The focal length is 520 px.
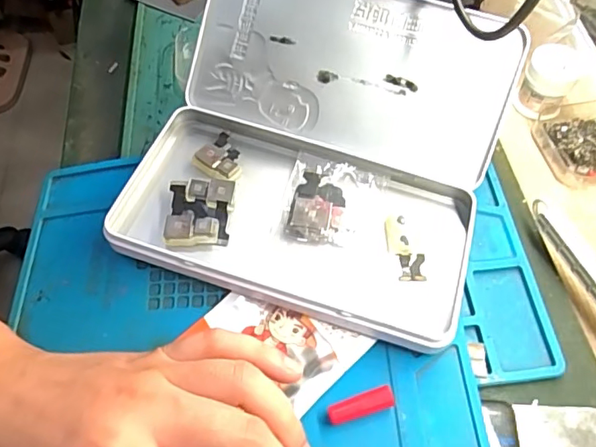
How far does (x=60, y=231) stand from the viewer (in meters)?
0.317

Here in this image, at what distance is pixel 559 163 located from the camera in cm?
34.7

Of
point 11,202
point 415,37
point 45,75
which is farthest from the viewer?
point 45,75

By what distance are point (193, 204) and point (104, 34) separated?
0.210m

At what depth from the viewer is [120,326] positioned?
0.281 meters

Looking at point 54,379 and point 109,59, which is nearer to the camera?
point 54,379

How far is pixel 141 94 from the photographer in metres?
0.379

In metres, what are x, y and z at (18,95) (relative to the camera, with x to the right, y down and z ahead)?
(-0.748, -0.345, 1.382)

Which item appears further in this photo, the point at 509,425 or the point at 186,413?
the point at 509,425

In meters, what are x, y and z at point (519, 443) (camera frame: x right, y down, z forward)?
(0.112, 0.111, 0.263)

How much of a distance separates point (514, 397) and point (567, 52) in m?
0.238

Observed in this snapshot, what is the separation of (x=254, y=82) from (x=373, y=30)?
82 millimetres

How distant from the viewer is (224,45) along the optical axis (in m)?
0.326

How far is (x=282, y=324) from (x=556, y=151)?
0.751 feet

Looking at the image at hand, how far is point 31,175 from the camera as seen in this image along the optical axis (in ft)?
4.313

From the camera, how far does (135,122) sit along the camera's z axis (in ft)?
1.194

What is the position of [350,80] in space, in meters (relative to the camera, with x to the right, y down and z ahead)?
(0.033, -0.090, 0.317)

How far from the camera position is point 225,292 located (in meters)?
0.284

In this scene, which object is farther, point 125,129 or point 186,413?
point 125,129

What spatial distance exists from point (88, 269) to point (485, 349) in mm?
227

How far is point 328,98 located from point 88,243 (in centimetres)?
17.1

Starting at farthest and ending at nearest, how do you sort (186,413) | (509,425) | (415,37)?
1. (415,37)
2. (509,425)
3. (186,413)

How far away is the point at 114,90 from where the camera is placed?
1.267ft
